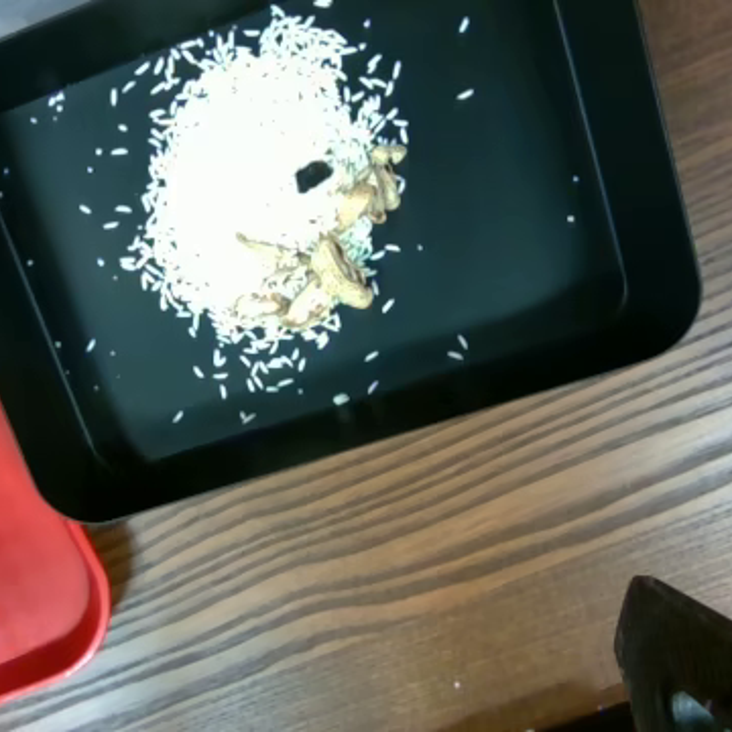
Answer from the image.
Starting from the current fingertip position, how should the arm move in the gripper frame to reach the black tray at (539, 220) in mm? 98 right / 12 up / 202 forward
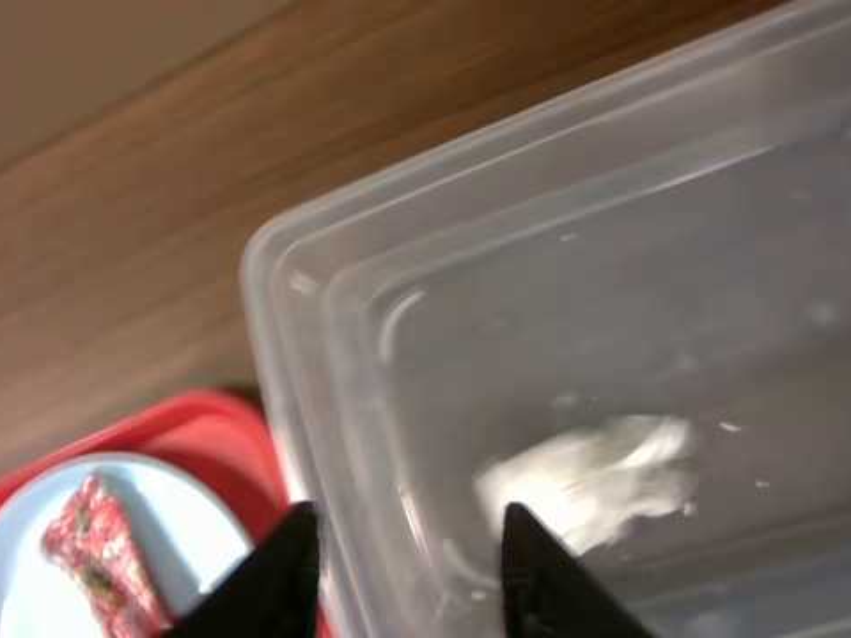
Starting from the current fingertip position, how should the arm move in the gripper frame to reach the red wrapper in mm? 169 left / 160 down / 151 forward
